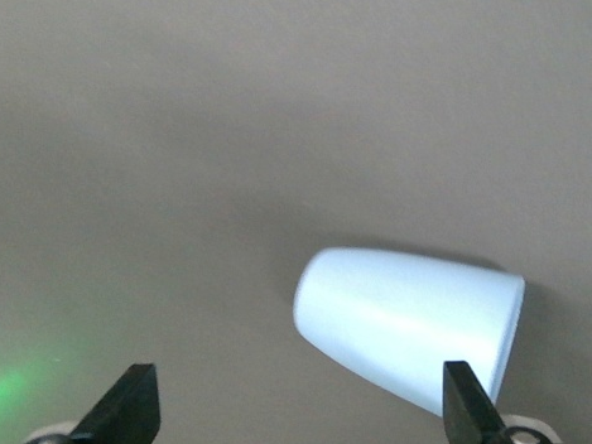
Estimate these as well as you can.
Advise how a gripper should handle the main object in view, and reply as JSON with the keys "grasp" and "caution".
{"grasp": "close the fingers gently across its sides, near the middle", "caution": "it is rounded and tapered, so it may roll or slip if pushed"}
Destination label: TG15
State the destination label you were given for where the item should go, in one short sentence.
The destination label is TG15.
Between the light-blue cup at (412, 324) and the spot at pixel (196, 17), which is at greater depth?
the spot at pixel (196, 17)
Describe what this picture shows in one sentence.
A pale bluish-white, cup-shaped object lies on its side on a plain grey surface, with two dark gripper tips at the bottom edge of the view.
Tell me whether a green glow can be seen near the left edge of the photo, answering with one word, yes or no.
Yes
